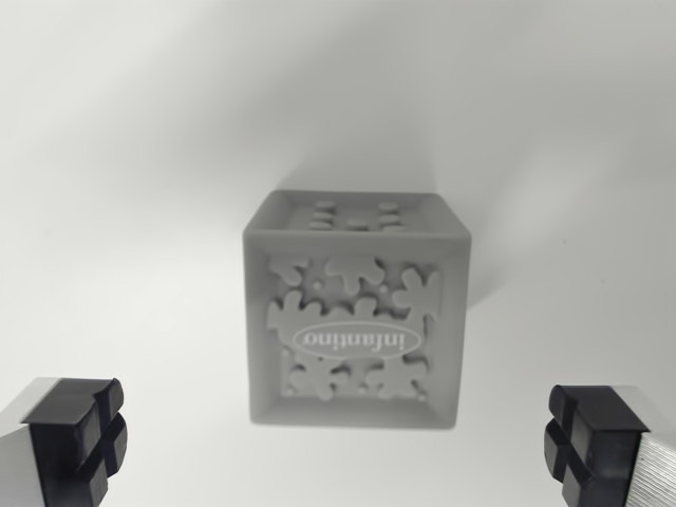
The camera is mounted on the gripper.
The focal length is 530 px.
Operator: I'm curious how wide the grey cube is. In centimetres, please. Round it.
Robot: 6 cm
